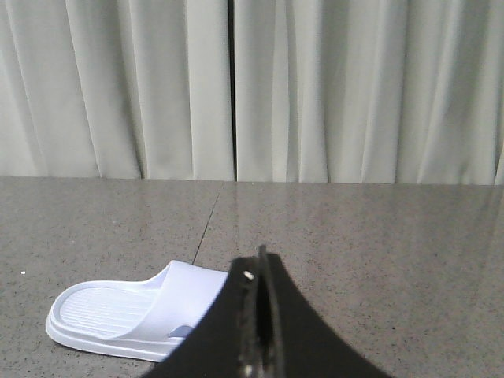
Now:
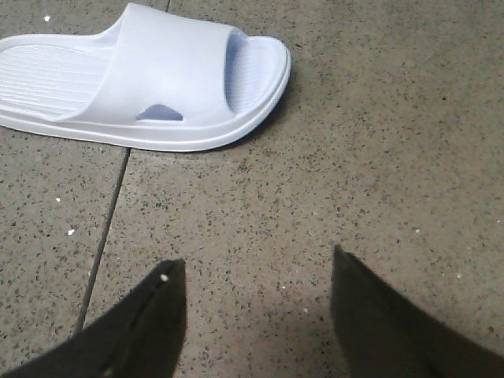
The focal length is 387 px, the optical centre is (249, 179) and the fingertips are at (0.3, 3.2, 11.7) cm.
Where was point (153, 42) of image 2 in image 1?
[186, 284]
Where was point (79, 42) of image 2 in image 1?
[130, 286]
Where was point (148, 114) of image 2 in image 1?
[176, 333]
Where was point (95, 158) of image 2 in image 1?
[129, 371]
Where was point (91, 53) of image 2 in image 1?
[138, 294]
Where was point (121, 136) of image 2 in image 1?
[153, 352]
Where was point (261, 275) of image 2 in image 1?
out of view
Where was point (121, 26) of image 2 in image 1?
[166, 275]
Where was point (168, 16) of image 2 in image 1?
[197, 269]
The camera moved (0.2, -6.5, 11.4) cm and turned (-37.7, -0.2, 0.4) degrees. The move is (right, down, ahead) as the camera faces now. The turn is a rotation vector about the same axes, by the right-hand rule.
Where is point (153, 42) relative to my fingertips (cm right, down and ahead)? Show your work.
Same point in image 1: (186, 284)
Lens distortion: small
With the camera's turn undone = (186, 284) rotated by (37.7, 0.2, -0.4) degrees = (184, 19)
Disparity in x = 184 - 153 = 31 px
Pixels from centre = 184 - 249 = -65 px
Depth = (focal length × move right - pixels from centre × move ahead) / disparity = (387 × 0.2 - (-65) × 11.4) / 31 = (77.4 - (-741)) / 31 = 818.4 / 31 = 26.4 cm
Right of the camera = (x - centre x) × depth / focal length = (153 - 249) × 26.4 / 387 = -6.5 cm
Down from the camera = (y - centre y) × depth / focal length = (42 - 179) × 26.4 / 387 = -9.3 cm
From the fingertips = (right, down, depth) - fingertips = (-6.5, -9.3, 26.4) - (0.3, 3.2, 11.7) = (-6.8, -12.5, 14.7) cm
Between the fingers? no
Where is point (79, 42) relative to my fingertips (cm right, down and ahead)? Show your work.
Same point in image 1: (130, 286)
Lens distortion: small
With the camera's turn undone = (130, 286) rotated by (37.7, 0.2, -0.4) degrees = (127, 22)
Disparity in x = 127 - 79 = 48 px
Pixels from centre = 127 - 249 = -122 px
Depth = (focal length × move right - pixels from centre × move ahead) / disparity = (387 × 0.2 - (-122) × 11.4) / 48 = (77.4 - (-1390.8)) / 48 = 1468.2 / 48 = 30.6 cm
Right of the camera ≈ -13.3 cm
Down from the camera ≈ -10.7 cm
From the fingertips = (right, down, depth) - fingertips = (-13.3, -10.7, 30.6) - (0.3, 3.2, 11.7) = (-13.6, -13.9, 18.9) cm
Between the fingers? no
